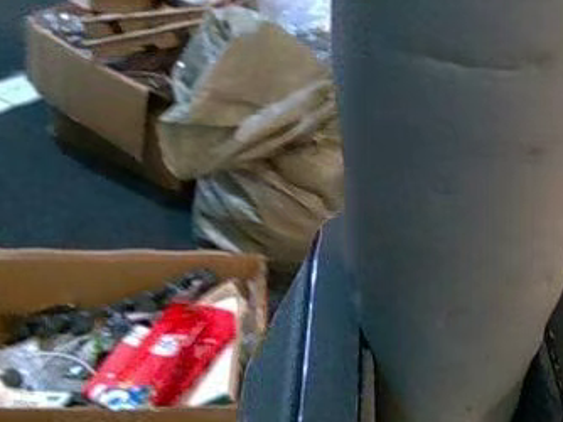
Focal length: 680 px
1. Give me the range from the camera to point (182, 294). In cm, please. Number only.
115.3
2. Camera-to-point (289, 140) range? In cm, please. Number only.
120.7
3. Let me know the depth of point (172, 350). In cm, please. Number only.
107.2
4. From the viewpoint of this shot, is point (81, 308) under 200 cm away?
yes
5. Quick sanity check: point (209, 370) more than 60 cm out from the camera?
yes
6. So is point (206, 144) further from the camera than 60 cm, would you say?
yes
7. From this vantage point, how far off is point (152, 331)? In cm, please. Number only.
111.6
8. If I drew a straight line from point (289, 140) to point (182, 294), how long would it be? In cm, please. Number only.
30.9
